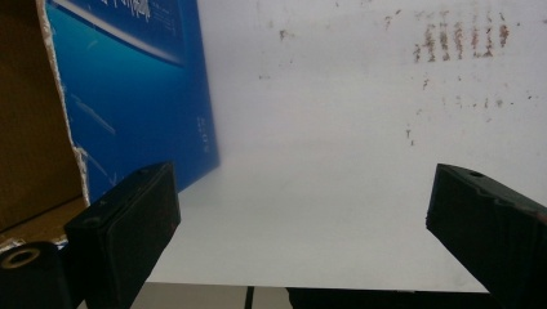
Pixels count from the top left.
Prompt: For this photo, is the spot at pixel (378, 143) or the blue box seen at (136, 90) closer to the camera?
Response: The blue box seen at (136, 90).

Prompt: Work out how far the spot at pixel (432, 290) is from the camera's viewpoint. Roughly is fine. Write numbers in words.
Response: Two hundred seventy-nine millimetres.

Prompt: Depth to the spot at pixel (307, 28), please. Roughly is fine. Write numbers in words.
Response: Two hundred forty-seven millimetres.

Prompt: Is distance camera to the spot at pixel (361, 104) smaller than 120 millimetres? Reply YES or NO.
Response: NO.

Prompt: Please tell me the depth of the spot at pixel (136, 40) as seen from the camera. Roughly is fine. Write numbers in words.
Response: One hundred sixty millimetres.

